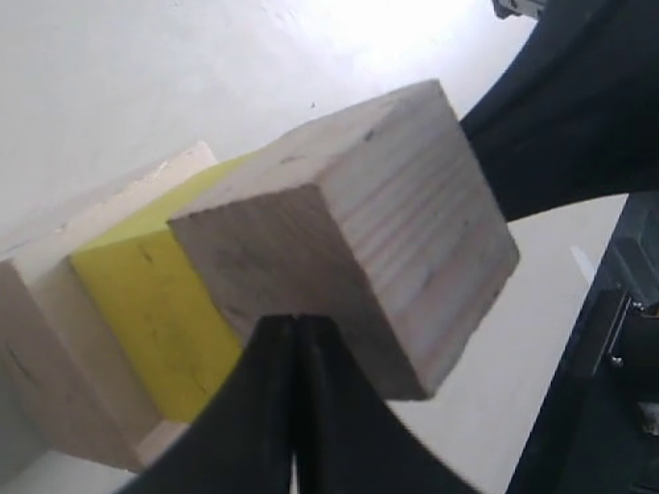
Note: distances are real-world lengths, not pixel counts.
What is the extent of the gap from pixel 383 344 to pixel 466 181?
43 millimetres

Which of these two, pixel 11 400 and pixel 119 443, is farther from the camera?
pixel 11 400

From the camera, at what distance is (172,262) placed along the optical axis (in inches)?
6.23

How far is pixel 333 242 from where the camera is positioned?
11.9 centimetres

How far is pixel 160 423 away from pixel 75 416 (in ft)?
0.102

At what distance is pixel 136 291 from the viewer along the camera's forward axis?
0.581ft

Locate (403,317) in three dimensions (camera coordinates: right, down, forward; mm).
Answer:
(14, 13, 123)

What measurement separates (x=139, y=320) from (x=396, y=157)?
0.315 ft

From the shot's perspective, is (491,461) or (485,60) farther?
(485,60)

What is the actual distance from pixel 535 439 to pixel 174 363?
0.409m

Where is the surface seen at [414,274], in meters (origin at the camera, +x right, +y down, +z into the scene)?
(0.016, 0.005, 0.127)

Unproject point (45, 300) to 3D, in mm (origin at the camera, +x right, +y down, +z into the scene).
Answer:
(-81, 15, 185)

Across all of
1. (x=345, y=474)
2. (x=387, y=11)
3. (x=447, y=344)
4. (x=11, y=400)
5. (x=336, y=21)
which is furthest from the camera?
(x=387, y=11)

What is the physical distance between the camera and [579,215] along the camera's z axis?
61.2 centimetres

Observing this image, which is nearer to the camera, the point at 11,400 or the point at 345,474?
the point at 345,474

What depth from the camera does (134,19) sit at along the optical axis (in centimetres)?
30.5

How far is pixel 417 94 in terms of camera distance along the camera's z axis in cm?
13.6

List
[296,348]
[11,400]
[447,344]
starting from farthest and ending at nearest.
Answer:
[11,400]
[447,344]
[296,348]

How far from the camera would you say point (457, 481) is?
0.073 m

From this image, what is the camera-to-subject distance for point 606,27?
17.0 cm

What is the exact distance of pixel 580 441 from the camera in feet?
1.760

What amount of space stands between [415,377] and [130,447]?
0.370 feet
